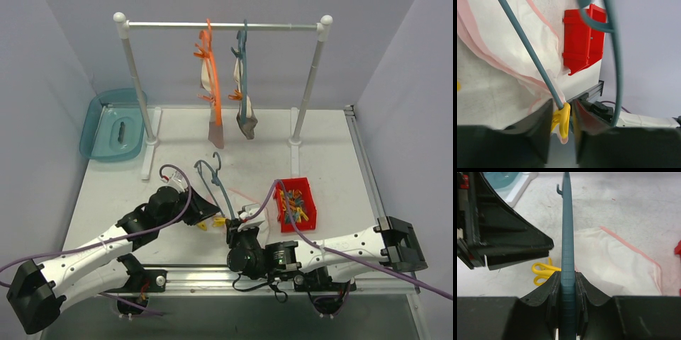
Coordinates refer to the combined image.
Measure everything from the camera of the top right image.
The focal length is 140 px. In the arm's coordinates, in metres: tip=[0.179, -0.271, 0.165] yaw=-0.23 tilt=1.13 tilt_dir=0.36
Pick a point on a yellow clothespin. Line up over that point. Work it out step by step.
Yellow clothespin: at (562, 120)
Where the gripper would land: (486, 79)
Error right in the image ≈ 0.006 m
Error up in the image ≈ -0.031 m
Image right, in the arm's axes = (cos(yaw), sin(yaw)) = (cos(-0.23), sin(-0.23)) = (0.974, -0.228)
Image up, in the arm's axes = (-sin(yaw), cos(yaw)) = (0.228, 0.974)
Move = error right * image right + error up * image up = 0.006 * (0.974, -0.228) + (-0.031) * (0.228, 0.974) = (-0.001, -0.032) m
Goal = tip + move = (0.179, -0.271) + (-0.001, -0.032) = (0.178, -0.303) m
Length of the move = sqrt((-0.001)^2 + (-0.032)^2) = 0.032 m
Already lined up (within 0.02 m)? 0.032 >= 0.02, so no
